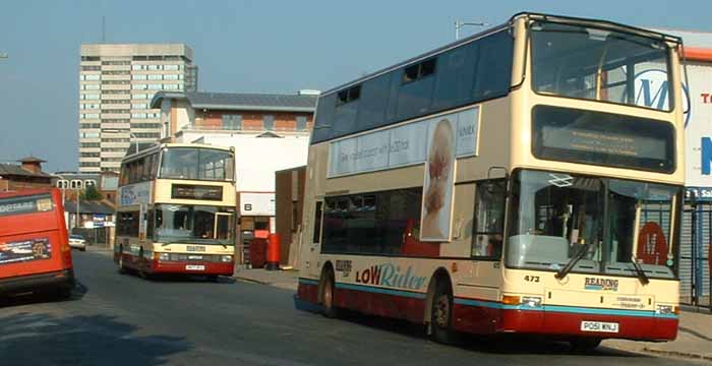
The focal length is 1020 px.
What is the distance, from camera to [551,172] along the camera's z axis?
1319 centimetres

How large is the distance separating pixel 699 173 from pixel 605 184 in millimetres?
13776

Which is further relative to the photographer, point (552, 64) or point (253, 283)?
point (253, 283)

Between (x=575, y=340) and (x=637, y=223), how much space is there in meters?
2.50

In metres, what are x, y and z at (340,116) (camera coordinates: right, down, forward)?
(-0.31, -1.31, 20.05)

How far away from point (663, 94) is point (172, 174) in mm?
20913

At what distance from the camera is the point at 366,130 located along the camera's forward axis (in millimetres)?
18484

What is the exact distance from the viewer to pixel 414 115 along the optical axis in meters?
16.5

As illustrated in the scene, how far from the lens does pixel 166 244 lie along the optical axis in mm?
32156

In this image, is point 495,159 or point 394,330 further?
point 394,330

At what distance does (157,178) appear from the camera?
1270 inches

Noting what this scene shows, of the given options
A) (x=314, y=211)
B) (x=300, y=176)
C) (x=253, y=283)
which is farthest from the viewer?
(x=300, y=176)

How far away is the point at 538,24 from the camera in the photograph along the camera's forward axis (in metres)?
13.4

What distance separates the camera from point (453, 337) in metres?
14.7

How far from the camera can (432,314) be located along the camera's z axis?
1541 centimetres

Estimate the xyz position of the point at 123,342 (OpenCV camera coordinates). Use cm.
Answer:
(-337, 231, 1473)

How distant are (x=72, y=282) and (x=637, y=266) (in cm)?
1477

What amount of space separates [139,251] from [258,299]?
10.1m

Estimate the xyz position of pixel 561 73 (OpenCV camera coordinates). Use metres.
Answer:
(2.73, -1.45, 13.48)

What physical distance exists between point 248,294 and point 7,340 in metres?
12.3

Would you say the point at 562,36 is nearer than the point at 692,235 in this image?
Yes

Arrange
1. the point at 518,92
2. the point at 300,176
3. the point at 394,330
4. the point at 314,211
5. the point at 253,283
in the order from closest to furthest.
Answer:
the point at 518,92
the point at 394,330
the point at 314,211
the point at 253,283
the point at 300,176

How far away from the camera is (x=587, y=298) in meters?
13.2
